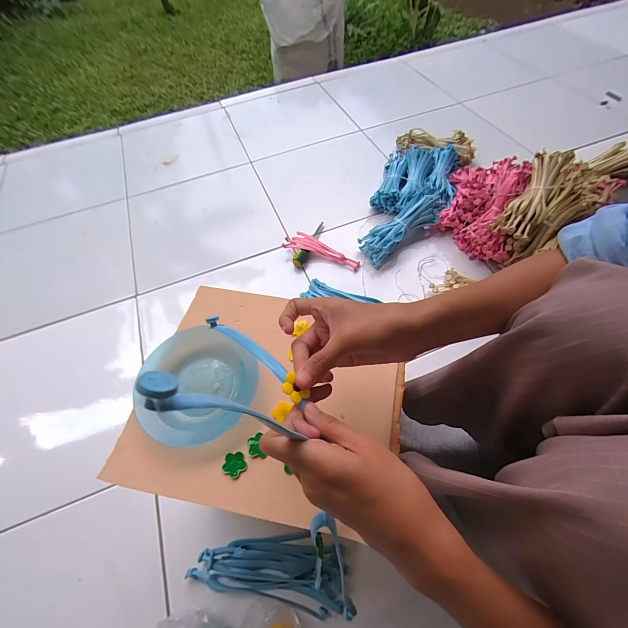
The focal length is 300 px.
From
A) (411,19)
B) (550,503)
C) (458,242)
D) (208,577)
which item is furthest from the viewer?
(411,19)

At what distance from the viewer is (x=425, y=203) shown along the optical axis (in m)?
0.693

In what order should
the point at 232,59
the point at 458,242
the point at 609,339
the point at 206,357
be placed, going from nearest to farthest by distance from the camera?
1. the point at 609,339
2. the point at 206,357
3. the point at 458,242
4. the point at 232,59

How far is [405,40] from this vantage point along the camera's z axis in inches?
65.78

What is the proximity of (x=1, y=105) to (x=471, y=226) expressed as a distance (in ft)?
7.923

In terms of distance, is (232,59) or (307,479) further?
(232,59)

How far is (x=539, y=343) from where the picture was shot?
0.218 m

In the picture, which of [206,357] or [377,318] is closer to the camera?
[377,318]

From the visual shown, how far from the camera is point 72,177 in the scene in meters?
1.037

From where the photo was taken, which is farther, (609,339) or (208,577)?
(208,577)

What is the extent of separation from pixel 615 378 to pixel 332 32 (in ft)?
5.323

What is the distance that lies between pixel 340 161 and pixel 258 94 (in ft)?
1.433

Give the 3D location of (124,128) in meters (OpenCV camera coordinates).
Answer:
(-0.671, -0.657, 1.068)

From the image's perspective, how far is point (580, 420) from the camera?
0.662 feet

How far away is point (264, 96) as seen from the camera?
1.088m

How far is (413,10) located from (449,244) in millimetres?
1781

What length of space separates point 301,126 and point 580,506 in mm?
1241

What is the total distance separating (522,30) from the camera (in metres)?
1.322

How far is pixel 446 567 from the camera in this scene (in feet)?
0.563

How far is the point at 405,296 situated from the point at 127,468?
56.4cm

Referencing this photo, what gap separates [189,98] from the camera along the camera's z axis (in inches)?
64.66

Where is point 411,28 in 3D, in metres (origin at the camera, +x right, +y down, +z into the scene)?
(0.527, -1.535, 1.619)

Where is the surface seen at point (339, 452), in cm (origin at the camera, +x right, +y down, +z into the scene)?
(1.6, 8.8, 19.0)
